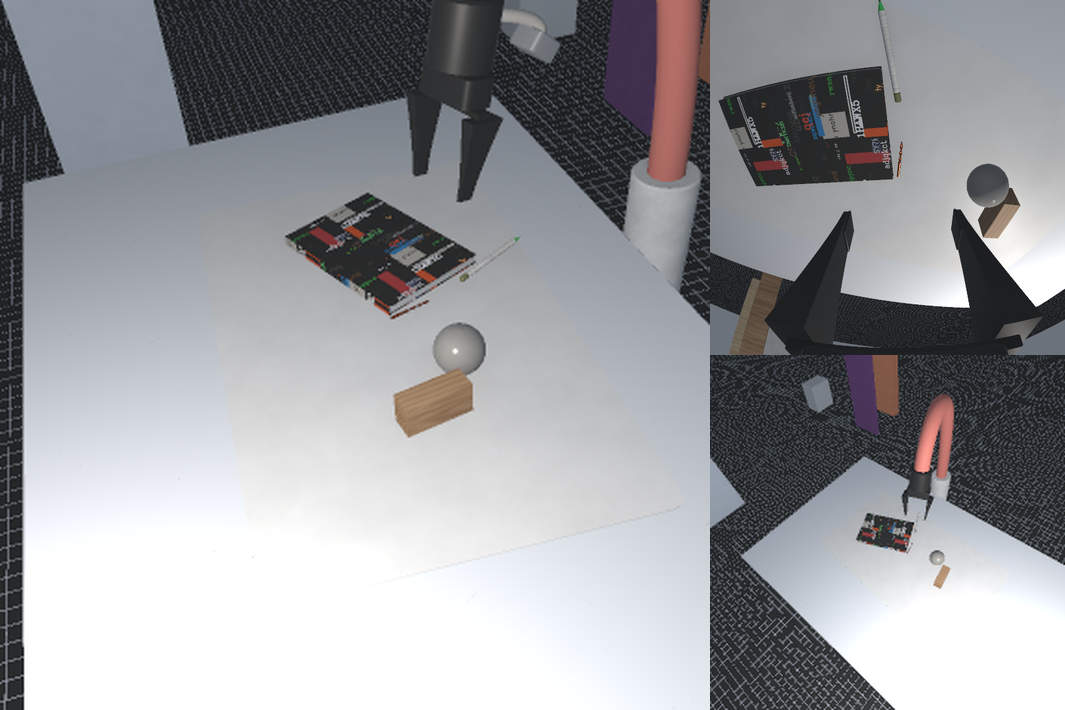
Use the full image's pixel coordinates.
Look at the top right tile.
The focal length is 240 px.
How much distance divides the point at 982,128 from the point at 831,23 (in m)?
0.210

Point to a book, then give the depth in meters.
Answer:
[813, 128], 0.271 meters

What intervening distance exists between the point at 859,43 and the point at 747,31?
13.3 centimetres

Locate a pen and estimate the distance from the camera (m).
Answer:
(888, 52), 0.218 m

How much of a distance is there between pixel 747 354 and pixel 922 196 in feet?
5.726

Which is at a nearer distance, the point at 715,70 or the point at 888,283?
the point at 715,70

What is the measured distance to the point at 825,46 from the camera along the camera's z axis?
22.1 cm

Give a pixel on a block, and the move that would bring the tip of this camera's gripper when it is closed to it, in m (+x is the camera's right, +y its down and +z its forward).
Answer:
(998, 216), offset (0.149, 0.027, 0.155)

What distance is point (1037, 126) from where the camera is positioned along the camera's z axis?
0.264 meters

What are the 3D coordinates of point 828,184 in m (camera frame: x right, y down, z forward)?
(-0.086, 0.011, 0.342)

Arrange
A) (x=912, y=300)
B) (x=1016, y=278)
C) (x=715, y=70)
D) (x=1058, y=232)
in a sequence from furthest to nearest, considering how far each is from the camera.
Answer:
(x=912, y=300) > (x=1016, y=278) > (x=1058, y=232) > (x=715, y=70)

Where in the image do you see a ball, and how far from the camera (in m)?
[987,185], 0.268 m

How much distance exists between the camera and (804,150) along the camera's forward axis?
0.291 m

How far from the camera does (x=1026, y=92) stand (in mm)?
239

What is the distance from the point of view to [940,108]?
26.1 centimetres

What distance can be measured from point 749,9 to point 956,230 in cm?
29.6

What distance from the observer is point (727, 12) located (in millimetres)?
186

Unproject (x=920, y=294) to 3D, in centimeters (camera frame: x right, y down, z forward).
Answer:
(8.3, 30.6, 57.3)

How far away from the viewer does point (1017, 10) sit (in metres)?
0.181

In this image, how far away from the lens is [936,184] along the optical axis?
334mm

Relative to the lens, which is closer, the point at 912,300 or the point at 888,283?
the point at 888,283
